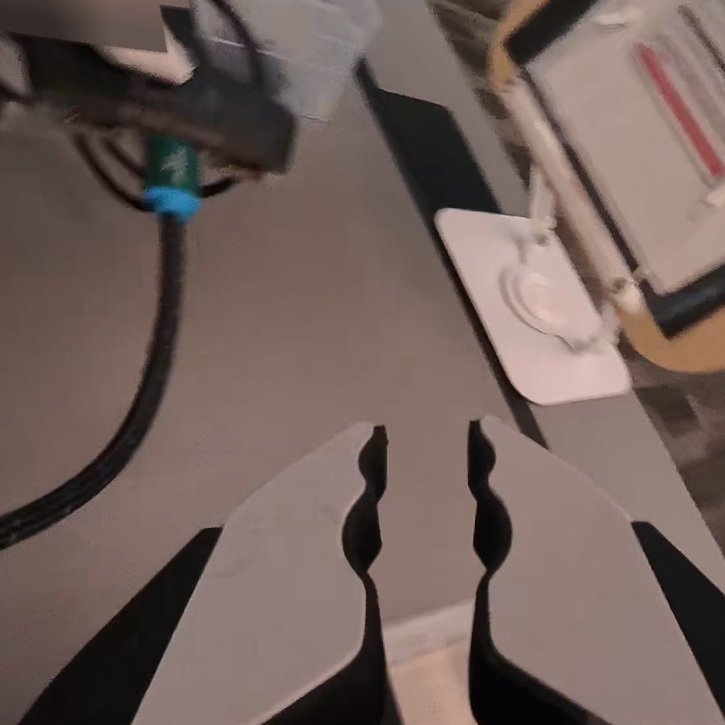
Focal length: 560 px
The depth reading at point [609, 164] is 41.0 cm.
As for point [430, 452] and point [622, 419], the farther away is point [622, 419].
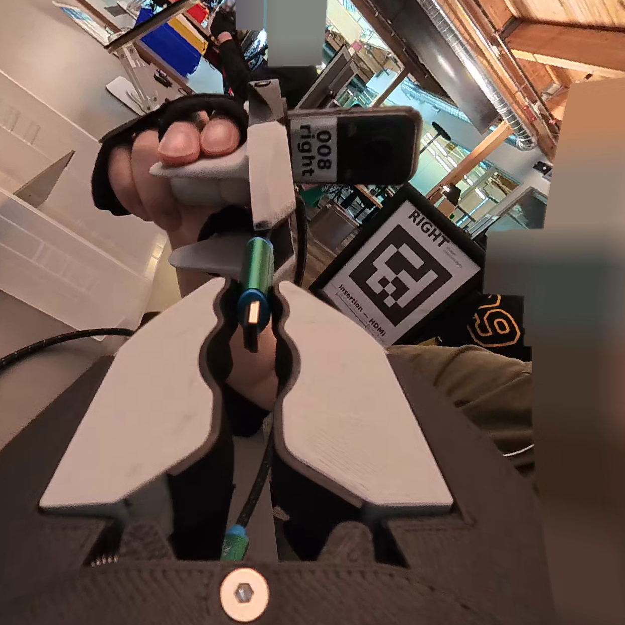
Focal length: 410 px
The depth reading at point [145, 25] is 85.6 cm.
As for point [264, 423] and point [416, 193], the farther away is point [416, 193].
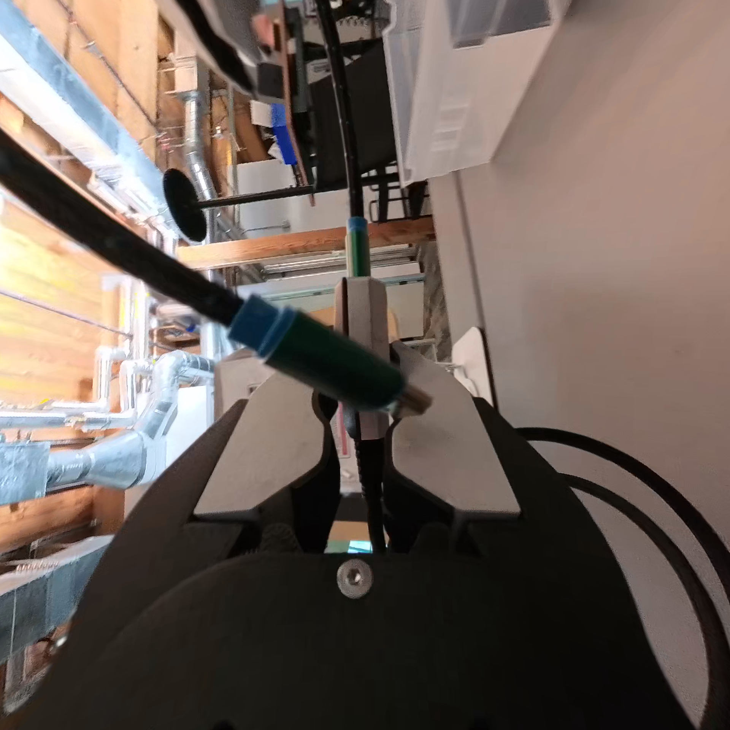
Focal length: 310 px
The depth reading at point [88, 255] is 277.2 cm.
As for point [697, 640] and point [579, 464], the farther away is point [579, 464].
